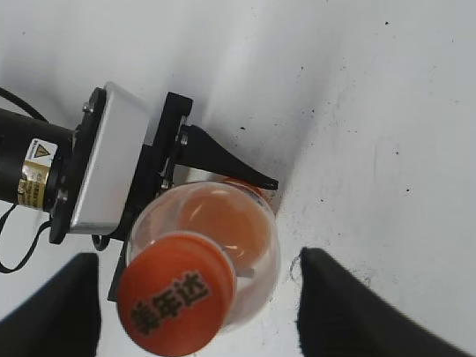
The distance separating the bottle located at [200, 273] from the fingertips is 0.8 centimetres.
